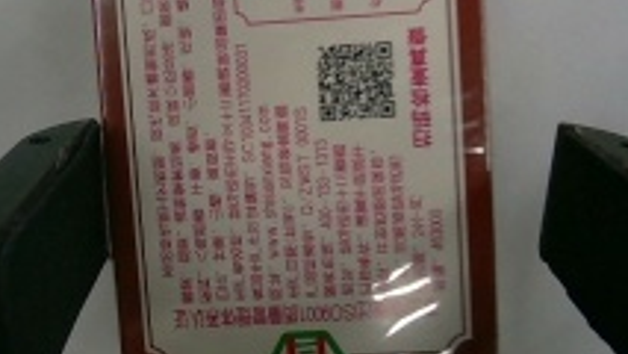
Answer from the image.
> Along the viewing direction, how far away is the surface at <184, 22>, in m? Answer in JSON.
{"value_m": 0.089}
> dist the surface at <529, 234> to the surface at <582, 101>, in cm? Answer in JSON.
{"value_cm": 2.6}
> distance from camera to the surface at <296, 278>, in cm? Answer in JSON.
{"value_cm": 9.5}
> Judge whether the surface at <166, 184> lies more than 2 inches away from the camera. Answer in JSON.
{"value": true}
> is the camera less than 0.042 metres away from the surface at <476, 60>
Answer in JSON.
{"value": false}
